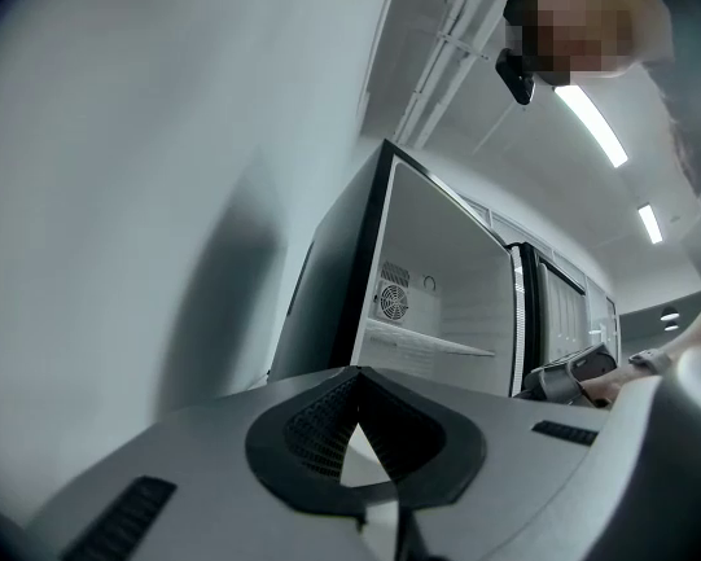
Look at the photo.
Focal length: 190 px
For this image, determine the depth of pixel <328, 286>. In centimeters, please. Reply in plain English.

Looking through the camera, pixel <328, 286> is about 23.6 cm away.

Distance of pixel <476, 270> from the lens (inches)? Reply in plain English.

In this image, the depth of pixel <476, 270> is roughly 18.1 in.

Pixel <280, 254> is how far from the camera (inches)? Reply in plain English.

The estimated depth of pixel <280, 254> from the camera is 19.9 in.

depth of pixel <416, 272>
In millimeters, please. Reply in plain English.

The distance from the camera to pixel <416, 272> is 524 mm.

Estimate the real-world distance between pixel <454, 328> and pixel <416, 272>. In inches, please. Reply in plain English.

The actual distance between pixel <454, 328> and pixel <416, 272> is close to 7.1 in.

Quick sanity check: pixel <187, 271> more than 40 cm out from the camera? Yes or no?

No

